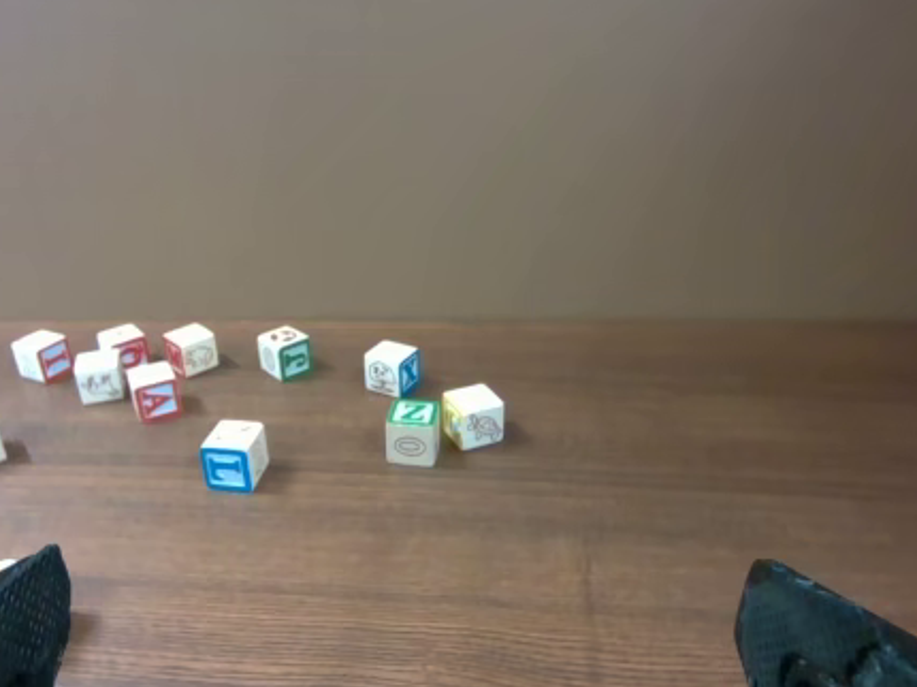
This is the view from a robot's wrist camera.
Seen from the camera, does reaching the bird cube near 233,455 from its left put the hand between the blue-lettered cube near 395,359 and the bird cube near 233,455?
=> no
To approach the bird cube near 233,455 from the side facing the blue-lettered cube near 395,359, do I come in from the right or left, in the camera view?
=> right
